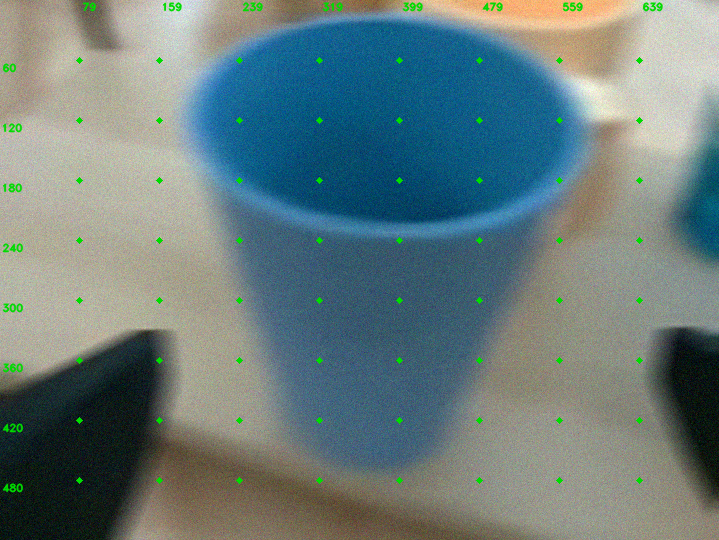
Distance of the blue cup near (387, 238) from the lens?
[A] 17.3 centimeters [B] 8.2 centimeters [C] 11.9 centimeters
[C] 11.9 centimeters
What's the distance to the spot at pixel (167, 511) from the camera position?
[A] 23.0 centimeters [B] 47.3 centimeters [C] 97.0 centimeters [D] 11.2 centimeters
[A] 23.0 centimeters
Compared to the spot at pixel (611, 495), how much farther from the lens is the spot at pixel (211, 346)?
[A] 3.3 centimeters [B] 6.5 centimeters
[A] 3.3 centimeters
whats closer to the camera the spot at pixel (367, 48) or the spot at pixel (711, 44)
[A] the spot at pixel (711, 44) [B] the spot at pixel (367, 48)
[B] the spot at pixel (367, 48)
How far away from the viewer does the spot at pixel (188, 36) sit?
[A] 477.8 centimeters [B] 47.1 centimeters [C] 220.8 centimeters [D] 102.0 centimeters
[B] 47.1 centimeters
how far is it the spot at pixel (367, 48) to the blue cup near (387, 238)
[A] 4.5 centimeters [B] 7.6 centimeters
[B] 7.6 centimeters
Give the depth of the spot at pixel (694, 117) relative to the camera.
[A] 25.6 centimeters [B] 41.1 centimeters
[B] 41.1 centimeters
